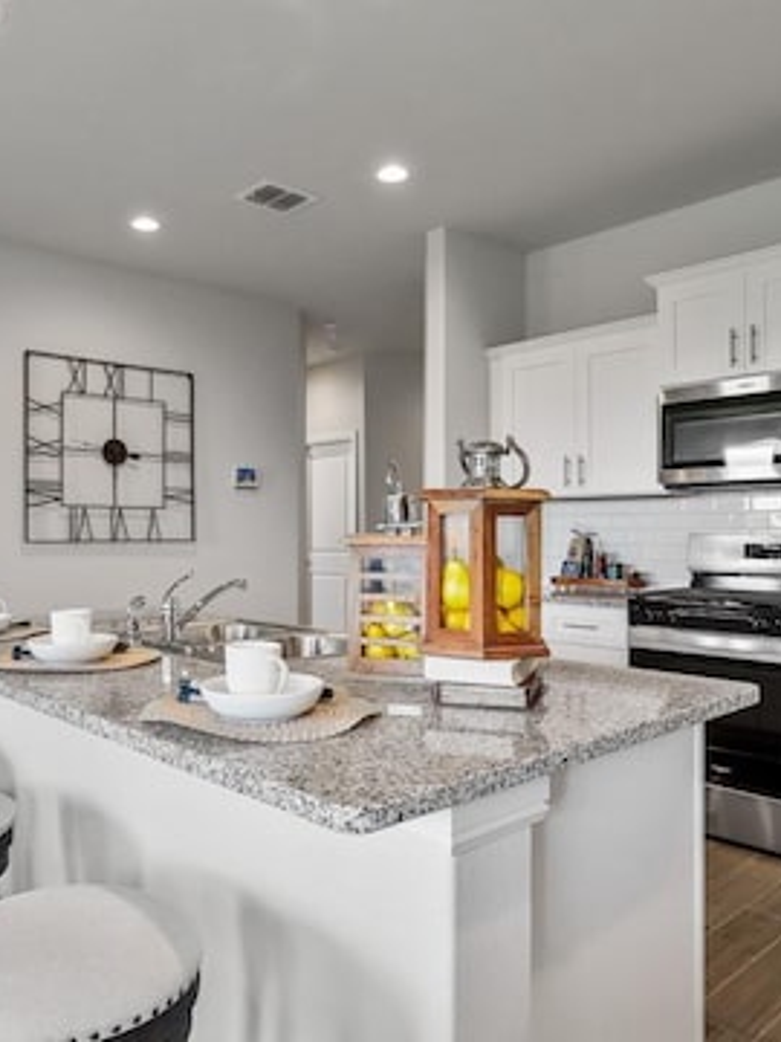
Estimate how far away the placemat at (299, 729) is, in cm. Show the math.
Endpoints: (140, 721), (381, 712)
Real size ≈ 35.6 cm
Size in pixels = √((381 − 140)² + (721 − 712)²) = 241 px
Focal length ≈ 860 px
Depth = focal length × real size ÷ size in pixels = 860 × 35.6 ÷ 241 = 127.0 cm
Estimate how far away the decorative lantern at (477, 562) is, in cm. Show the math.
Endpoints: (485, 488), (485, 659)
Real size ≈ 27.3 cm
Size in pixels = 659 − 488 = 171 px
Depth = focal length × real size ÷ size in pixels = 860 × 27.3 ÷ 171 = 137.3 cm
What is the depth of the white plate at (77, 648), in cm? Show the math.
Endpoints: (24, 649), (117, 645)
Real size ≈ 19.8 cm
Size in pixels = √((117 − 24)² + (649 − 645)²) = 93 px
Depth = focal length × real size ÷ size in pixels = 860 × 19.8 ÷ 93 = 183.1 cm
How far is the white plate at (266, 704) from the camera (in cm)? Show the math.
Endpoints: (200, 695), (326, 690)
Real size ≈ 18.4 cm
Size in pixels = √((326 − 200)² + (695 − 690)²) = 126 px
Depth = focal length × real size ÷ size in pixels = 860 × 18.4 ÷ 126 = 125.6 cm
